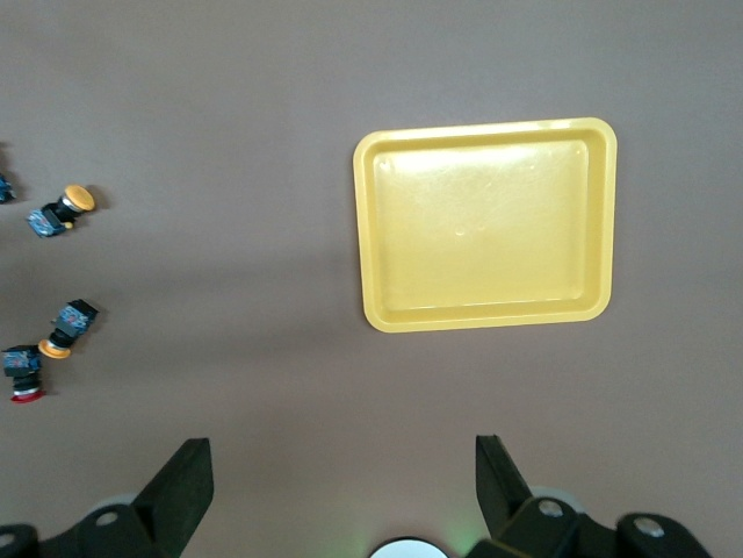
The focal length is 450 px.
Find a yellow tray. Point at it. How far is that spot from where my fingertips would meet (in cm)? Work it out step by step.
Where the fingertips would meet: at (344, 444), depth ≈ 16.4 cm
Yellow tray: at (485, 221), depth ≈ 60.8 cm
Forward = object depth − fingertip depth = 60.8 − 16.4 = 44.4 cm
Right of the fingertips ≈ 16.2 cm
Down from the fingertips ≈ -14.0 cm
Total distance = √(forward² + right² + down²) = √(44.4² + 16.2² + (-14.0)²) = 49.3 cm
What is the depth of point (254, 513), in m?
0.704
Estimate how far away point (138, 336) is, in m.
0.646
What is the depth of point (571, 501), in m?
0.693
